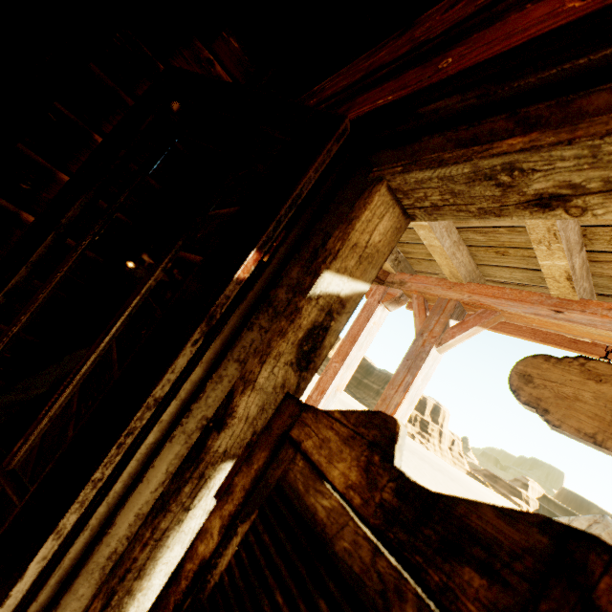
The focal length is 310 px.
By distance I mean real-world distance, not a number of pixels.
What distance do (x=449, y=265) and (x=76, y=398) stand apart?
2.34m

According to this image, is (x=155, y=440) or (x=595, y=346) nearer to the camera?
(x=155, y=440)

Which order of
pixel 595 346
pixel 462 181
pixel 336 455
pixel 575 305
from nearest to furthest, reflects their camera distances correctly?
pixel 336 455, pixel 462 181, pixel 575 305, pixel 595 346

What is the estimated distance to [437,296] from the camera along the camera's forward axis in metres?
2.45

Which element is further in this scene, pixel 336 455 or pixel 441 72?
pixel 441 72

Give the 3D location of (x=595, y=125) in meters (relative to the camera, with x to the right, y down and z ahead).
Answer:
(0.40, -0.25, 0.42)

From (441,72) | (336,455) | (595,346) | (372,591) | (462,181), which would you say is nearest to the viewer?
(372,591)

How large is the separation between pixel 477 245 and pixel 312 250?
189 cm

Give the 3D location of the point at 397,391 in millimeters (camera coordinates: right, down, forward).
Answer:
(666, 624, 2232)

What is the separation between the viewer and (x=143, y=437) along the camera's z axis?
0.63 meters

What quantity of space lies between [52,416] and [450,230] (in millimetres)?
2243

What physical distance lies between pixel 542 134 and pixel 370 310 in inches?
94.9

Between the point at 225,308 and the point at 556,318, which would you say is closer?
the point at 225,308

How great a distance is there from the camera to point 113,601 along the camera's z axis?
588mm

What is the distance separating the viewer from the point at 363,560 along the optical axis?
0.40 metres

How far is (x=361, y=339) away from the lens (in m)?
2.79

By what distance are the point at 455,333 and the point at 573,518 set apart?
20182 millimetres

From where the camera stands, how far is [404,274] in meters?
2.82

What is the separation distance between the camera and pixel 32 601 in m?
0.58

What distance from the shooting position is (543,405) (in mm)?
1875

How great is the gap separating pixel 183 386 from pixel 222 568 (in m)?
0.33

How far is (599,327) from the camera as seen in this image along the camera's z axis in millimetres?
1650

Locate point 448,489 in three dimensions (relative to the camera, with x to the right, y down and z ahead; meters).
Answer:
(10.67, 13.66, 22.83)
